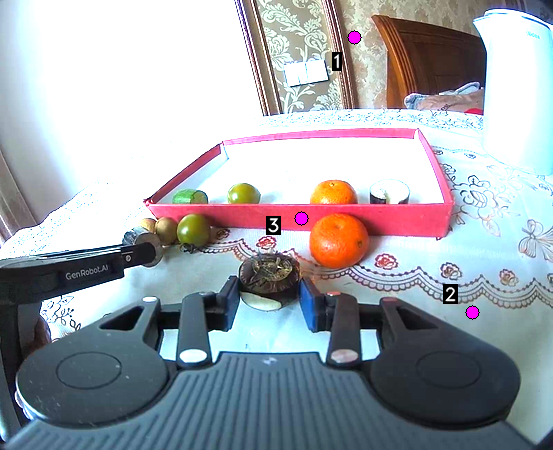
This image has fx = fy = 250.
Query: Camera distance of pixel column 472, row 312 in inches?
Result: 4.7 inches
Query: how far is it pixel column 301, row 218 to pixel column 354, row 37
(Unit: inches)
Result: 44.7 inches
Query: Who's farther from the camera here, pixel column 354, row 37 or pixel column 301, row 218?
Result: pixel column 354, row 37
